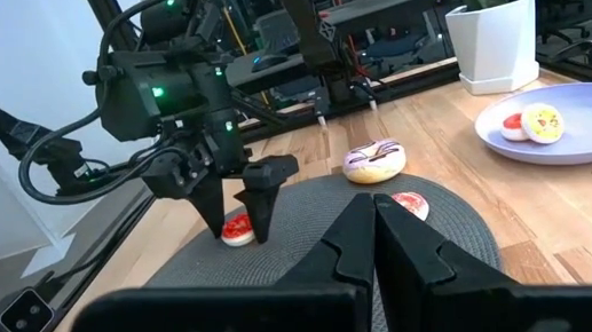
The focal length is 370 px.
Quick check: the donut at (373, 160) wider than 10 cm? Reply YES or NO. NO
